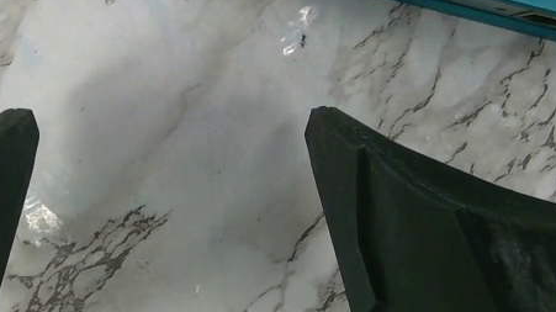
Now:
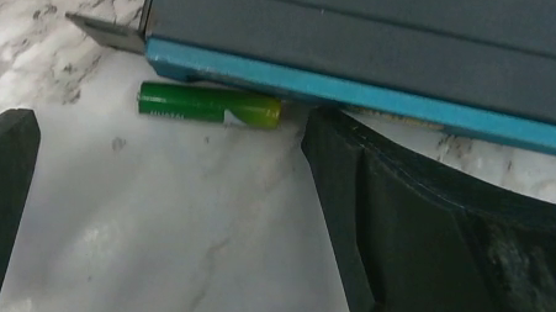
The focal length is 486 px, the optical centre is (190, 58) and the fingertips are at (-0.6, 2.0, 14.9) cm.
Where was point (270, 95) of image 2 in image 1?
out of view
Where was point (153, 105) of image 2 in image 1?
out of view
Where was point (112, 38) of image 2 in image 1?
out of view
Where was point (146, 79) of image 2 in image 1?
out of view
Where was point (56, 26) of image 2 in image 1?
out of view
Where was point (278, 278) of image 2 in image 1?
[240, 117]
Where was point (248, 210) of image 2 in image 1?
[218, 59]
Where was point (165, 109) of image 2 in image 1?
out of view
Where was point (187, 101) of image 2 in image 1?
out of view
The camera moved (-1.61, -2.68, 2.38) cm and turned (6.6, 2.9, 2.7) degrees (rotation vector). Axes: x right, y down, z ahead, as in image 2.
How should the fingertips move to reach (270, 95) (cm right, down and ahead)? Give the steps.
Same point in image 1: out of view, so can't triangulate
Depth by eye ~ 14.2 cm
Right of the camera = (x - centre x) * depth / focal length = (270 - 190) * 14.2 / 486 = 2.3 cm
Down from the camera = (y - centre y) * depth / focal length = (95 - 58) * 14.2 / 486 = 1.1 cm
From the fingertips = (right, down, depth) - fingertips = (2.3, 1.1, 14.2) - (-0.6, 2.0, 14.9) = (2.9, -0.9, -0.7) cm
Between the fingers? maybe
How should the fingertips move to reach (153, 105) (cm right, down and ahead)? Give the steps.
Same point in image 1: out of view, so can't triangulate
Depth by eye ~ 14.7 cm
Right of the camera = (x - centre x) * depth / focal length = (153 - 190) * 14.7 / 486 = -1.1 cm
Down from the camera = (y - centre y) * depth / focal length = (105 - 58) * 14.7 / 486 = 1.4 cm
From the fingertips = (right, down, depth) - fingertips = (-1.1, 1.4, 14.7) - (-0.6, 2.0, 14.9) = (-0.5, -0.6, -0.2) cm
Between the fingers? yes
